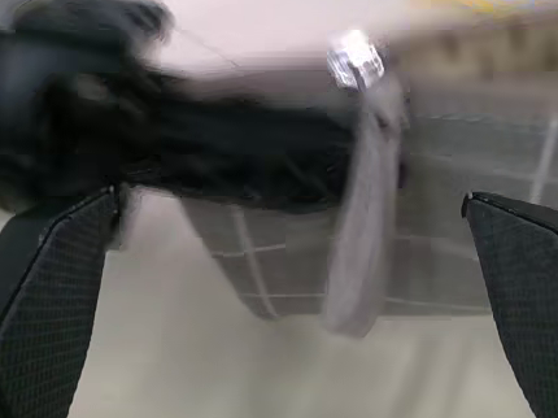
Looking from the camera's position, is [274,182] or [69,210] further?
[274,182]

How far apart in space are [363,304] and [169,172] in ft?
0.190

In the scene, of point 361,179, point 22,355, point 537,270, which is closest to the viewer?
point 22,355

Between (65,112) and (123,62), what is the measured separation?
17 mm

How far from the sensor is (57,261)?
0.072 m

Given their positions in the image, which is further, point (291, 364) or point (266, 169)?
point (291, 364)

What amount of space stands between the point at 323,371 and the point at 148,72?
0.128 metres

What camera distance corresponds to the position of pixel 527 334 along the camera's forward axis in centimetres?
8.5

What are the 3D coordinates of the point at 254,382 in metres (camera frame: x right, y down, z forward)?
(-0.009, 0.061, 0.186)

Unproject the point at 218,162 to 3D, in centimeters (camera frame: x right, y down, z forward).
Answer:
(-1.4, -1.0, 11.5)

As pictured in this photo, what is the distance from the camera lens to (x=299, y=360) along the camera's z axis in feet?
0.637

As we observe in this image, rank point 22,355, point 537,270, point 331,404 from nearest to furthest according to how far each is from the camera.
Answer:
point 22,355 → point 537,270 → point 331,404

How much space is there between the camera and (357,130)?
0.366 ft

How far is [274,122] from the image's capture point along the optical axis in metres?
0.115

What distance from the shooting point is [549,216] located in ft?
0.280

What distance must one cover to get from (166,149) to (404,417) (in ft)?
0.426

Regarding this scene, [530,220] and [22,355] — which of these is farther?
[530,220]

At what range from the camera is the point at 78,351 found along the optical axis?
8.0cm

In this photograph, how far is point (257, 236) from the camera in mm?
148

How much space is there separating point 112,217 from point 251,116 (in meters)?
0.039

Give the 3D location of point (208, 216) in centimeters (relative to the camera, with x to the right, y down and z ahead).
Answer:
(-2.0, 0.2, 14.4)

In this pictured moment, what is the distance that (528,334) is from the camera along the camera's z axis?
0.084 metres

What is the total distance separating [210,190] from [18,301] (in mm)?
66
